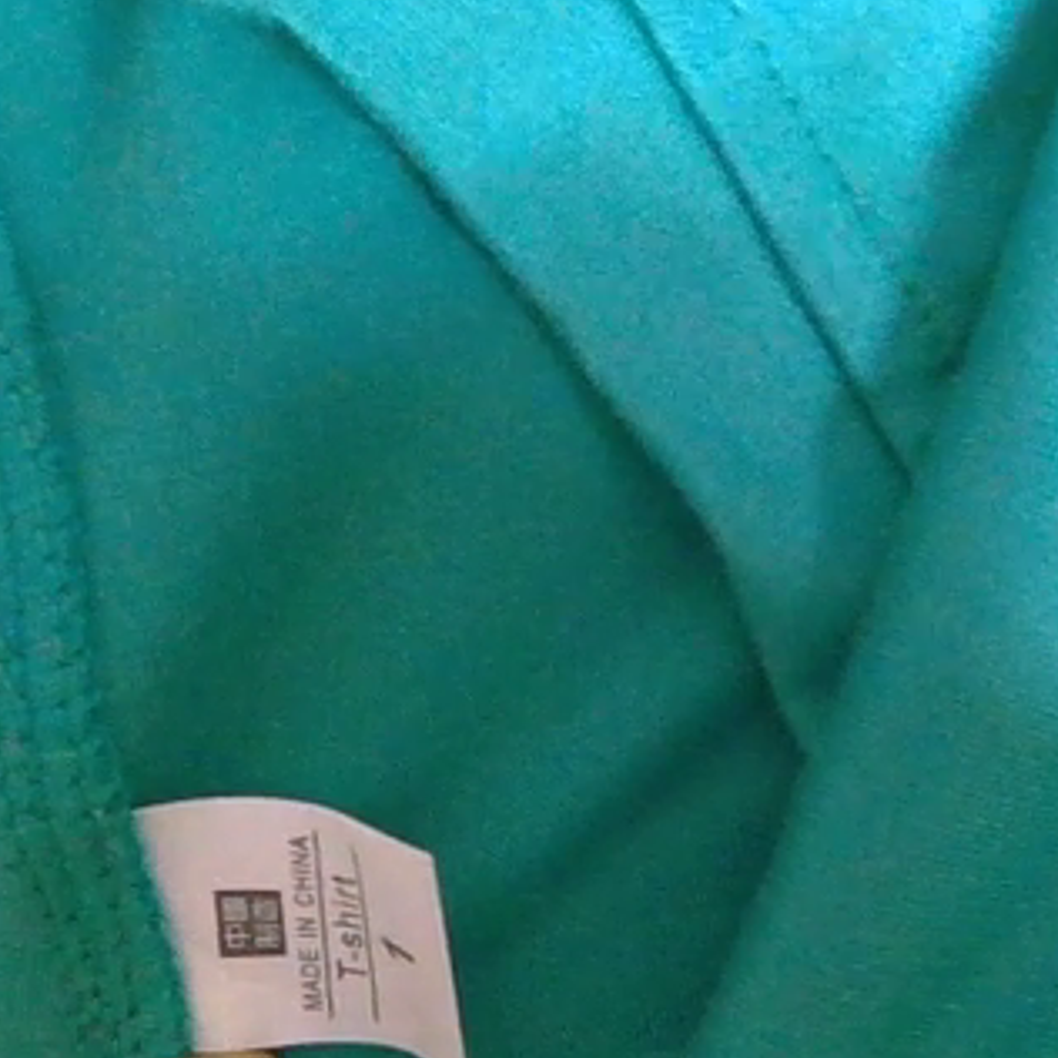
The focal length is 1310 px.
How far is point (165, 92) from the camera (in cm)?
7.9
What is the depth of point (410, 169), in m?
0.081
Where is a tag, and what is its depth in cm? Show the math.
Pixel: (309, 942)
Edge pixels: (178, 961), (443, 920)
Span in pixels = sqrt((443 - 178)^2 + (961 - 920)^2) = 268 px
Actual span: about 1.8 cm
Depth = focal length * actual span / span in pixels = 1310 * 1.8 / 268 = 8.8 cm
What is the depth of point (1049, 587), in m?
0.082
